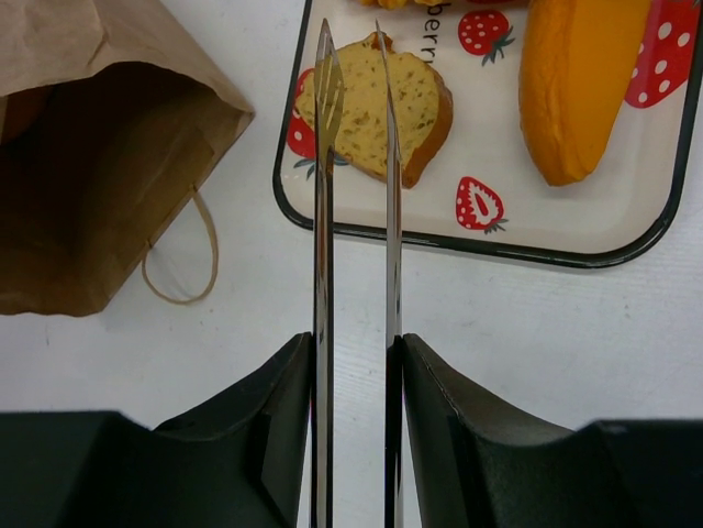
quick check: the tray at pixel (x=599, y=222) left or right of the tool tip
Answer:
right
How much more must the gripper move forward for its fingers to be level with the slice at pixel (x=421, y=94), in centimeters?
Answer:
roughly 19.0 cm
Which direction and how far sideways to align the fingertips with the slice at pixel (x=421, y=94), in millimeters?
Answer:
41 mm to the right
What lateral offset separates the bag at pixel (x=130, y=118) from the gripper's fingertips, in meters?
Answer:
0.231 m to the left
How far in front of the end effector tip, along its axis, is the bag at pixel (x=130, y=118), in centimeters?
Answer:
roughly 31.2 cm
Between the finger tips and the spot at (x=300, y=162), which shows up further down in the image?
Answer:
the finger tips
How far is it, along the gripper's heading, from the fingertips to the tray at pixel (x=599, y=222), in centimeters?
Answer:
roughly 10.2 cm
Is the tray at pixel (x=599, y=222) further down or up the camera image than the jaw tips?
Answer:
up
